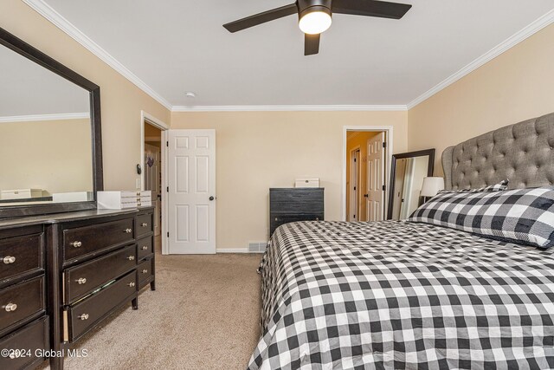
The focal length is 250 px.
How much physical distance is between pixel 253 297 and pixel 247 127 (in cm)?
262

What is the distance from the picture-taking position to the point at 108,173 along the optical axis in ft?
8.22

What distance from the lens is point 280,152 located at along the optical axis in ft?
13.3

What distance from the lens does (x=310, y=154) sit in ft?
13.3

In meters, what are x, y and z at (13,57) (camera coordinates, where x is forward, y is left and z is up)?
(1.56, 1.65, 0.80)

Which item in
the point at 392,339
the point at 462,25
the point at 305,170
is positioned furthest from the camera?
the point at 305,170

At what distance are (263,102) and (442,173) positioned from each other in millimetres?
2682

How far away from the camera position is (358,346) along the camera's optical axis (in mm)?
866

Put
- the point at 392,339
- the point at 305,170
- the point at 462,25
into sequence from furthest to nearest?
1. the point at 305,170
2. the point at 462,25
3. the point at 392,339

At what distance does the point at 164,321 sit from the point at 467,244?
2.18m

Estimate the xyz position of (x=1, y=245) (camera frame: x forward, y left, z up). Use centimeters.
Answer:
(112, 124, -27)

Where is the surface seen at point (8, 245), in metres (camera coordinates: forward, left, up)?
(1.15, 1.24, -0.28)

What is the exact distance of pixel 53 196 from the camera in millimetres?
1791

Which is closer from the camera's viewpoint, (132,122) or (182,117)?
(132,122)

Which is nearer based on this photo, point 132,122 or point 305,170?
point 132,122

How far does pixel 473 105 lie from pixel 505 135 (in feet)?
2.27

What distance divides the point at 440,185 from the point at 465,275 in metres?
2.16

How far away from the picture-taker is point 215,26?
2027mm

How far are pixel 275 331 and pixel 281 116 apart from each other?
11.6ft

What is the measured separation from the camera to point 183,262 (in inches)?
138

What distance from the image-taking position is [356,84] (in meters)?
3.17

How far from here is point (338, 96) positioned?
3602 mm

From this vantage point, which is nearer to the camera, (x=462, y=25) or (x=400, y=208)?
(x=462, y=25)
